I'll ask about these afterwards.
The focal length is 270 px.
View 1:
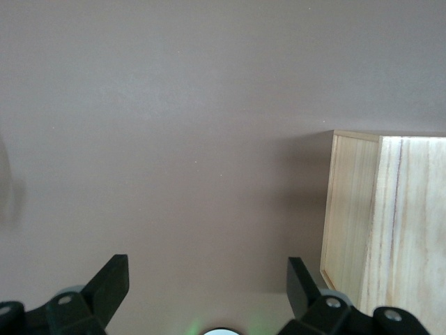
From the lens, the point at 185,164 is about 631 mm away.
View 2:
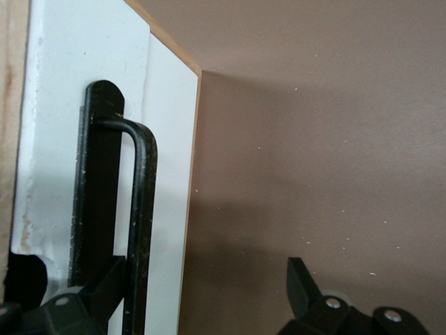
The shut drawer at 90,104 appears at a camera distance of 140 mm.
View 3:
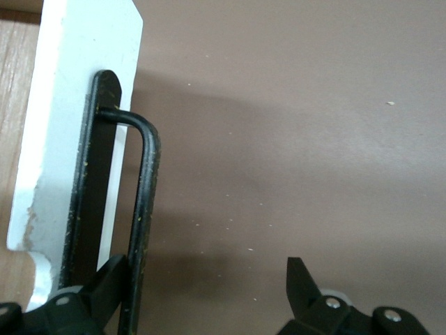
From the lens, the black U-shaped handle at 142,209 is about 137 mm away.
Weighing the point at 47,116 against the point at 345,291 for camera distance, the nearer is the point at 47,116.
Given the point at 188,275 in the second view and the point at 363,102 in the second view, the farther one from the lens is the point at 188,275 in the second view.
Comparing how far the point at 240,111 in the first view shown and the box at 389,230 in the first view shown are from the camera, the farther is the point at 240,111 in the first view shown.
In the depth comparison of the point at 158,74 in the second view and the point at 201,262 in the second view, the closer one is the point at 158,74 in the second view.
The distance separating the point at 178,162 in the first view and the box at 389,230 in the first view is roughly 437 mm.
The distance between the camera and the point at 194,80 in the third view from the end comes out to 596 mm.
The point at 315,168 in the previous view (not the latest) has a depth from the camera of 264 mm.
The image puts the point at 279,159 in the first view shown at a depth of 618 mm.
